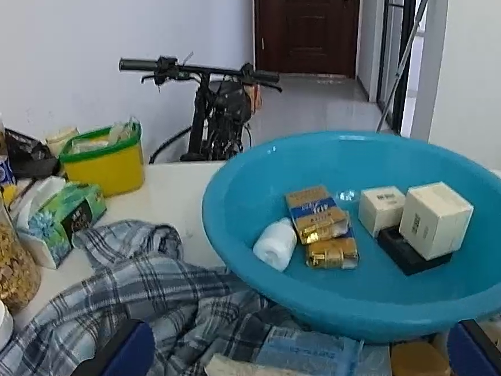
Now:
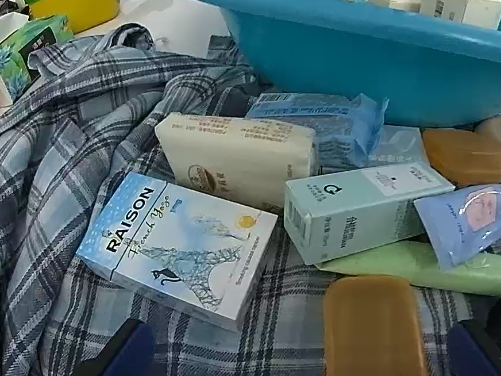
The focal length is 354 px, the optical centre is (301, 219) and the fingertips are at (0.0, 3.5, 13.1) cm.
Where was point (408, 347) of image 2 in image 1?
out of view
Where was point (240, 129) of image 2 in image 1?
out of view
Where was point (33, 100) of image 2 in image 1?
[90, 300]
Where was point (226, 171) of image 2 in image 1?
out of view
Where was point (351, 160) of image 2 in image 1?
out of view
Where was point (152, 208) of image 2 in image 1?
out of view
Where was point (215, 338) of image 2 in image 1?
out of view
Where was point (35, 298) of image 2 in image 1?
out of view
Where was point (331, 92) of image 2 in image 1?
[324, 331]
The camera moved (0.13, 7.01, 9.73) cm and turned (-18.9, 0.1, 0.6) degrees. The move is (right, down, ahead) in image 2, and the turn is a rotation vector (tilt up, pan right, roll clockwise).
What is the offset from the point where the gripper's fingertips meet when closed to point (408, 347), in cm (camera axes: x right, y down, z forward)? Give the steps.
In image 1: out of view, so can't triangulate
Depth ≈ 13.6 cm
Right of the camera ≈ 4.5 cm
Down from the camera ≈ 5.4 cm
Offset = (right, down, depth) − fingertips = (4.5, 5.4, 13.6) − (0.0, 3.5, 13.1) = (4.5, 1.9, 0.5) cm
Between the fingers? no
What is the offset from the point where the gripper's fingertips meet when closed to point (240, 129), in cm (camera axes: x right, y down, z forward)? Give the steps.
In image 1: out of view, so can't triangulate
Depth ≈ 15.2 cm
Right of the camera ≈ -2.7 cm
Down from the camera ≈ -4.0 cm
Offset = (right, down, depth) − fingertips = (-2.7, -4.0, 15.2) − (0.0, 3.5, 13.1) = (-2.7, -7.5, 2.1) cm
Between the fingers? no
